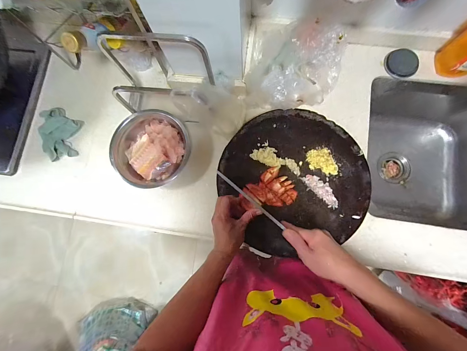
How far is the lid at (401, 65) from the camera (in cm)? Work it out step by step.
Edge pixels: (383, 63), (419, 63)
Real span ≈ 9.6 cm
Apparent span = 419 − 383 = 36 px
Focal length ≈ 230 px
Distance from the camera = focal length × real span ÷ apparent span = 230 × 9.6 ÷ 36 = 61.3 cm
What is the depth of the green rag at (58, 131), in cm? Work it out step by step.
Edge pixels: (54, 107), (54, 161)
Real span ≈ 15.6 cm
Apparent span = 161 − 107 = 54 px
Distance from the camera = focal length × real span ÷ apparent span = 230 × 15.6 ÷ 54 = 66.4 cm
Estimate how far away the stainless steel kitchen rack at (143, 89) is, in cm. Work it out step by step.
Edge pixels: (102, 52), (207, 52)
Real span ≈ 23.9 cm
Apparent span = 207 − 102 = 105 px
Distance from the camera = focal length × real span ÷ apparent span = 230 × 23.9 ÷ 105 = 52.4 cm
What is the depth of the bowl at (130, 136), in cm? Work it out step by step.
Edge pixels: (109, 148), (191, 148)
Real span ≈ 22.0 cm
Apparent span = 191 − 109 = 82 px
Distance from the camera = focal length × real span ÷ apparent span = 230 × 22.0 ÷ 82 = 61.7 cm
